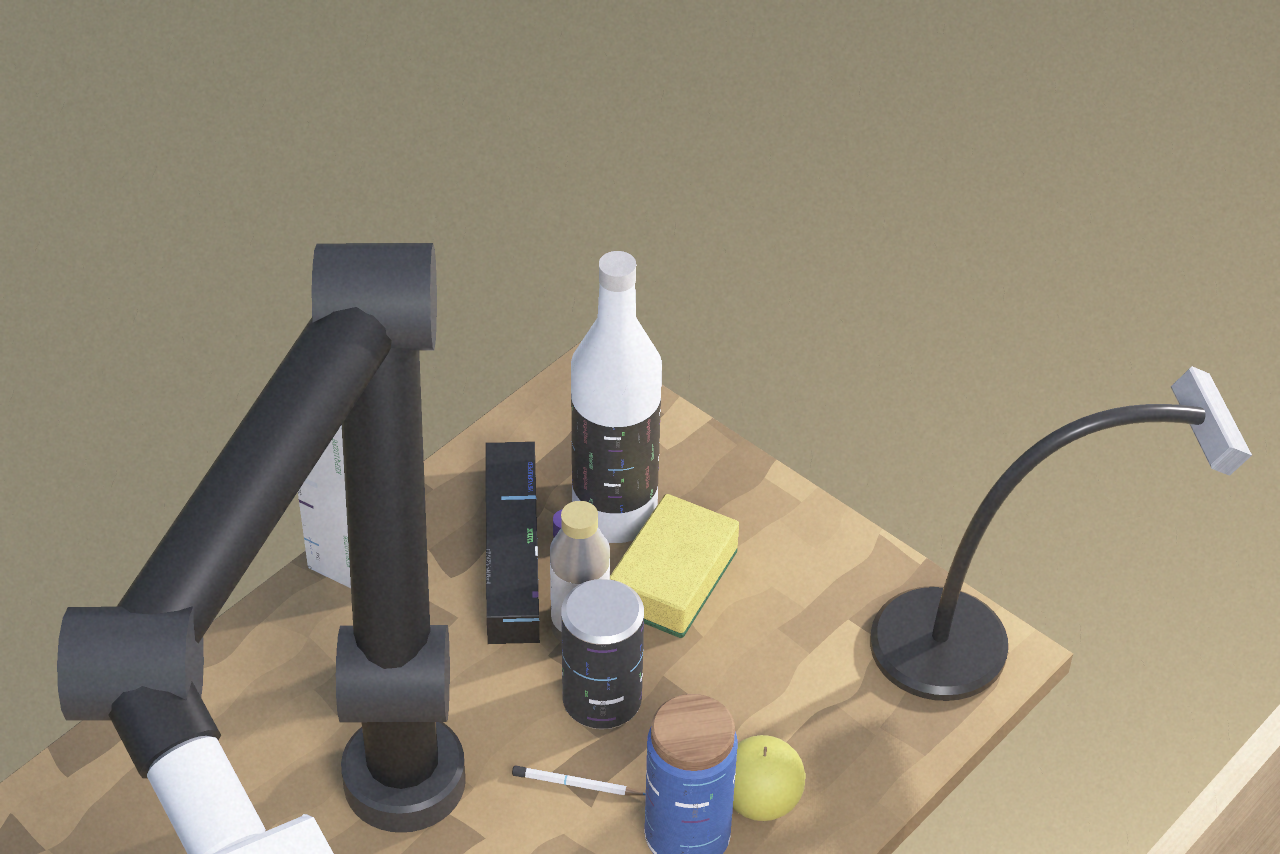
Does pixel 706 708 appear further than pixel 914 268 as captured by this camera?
No

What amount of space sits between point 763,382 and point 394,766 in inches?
57.23

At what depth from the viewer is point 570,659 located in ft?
6.257

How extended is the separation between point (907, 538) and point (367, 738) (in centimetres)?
131.9

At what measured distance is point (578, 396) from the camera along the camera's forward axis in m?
1.985

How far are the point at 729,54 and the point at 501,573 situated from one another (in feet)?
6.054

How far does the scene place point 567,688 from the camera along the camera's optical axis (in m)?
1.942

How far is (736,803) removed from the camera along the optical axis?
1.874m

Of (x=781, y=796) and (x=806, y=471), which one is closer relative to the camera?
(x=781, y=796)

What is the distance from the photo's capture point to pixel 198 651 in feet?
5.130

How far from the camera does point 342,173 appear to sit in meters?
3.505

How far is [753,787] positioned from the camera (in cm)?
186.1

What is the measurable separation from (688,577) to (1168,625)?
1.121m

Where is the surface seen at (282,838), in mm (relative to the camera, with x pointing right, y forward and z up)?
(-225, 1501, -259)

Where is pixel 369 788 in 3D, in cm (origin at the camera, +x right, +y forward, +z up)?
(-21.3, 187.6, -28.5)

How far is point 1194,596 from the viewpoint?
298.3 cm

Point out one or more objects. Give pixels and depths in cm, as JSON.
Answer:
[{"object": "sponge", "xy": [677, 562], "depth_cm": 203.2}, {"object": "pencil", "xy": [575, 781], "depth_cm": 191.6}]

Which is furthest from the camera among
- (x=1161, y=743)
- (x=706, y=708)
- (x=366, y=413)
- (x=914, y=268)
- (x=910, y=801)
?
(x=914, y=268)
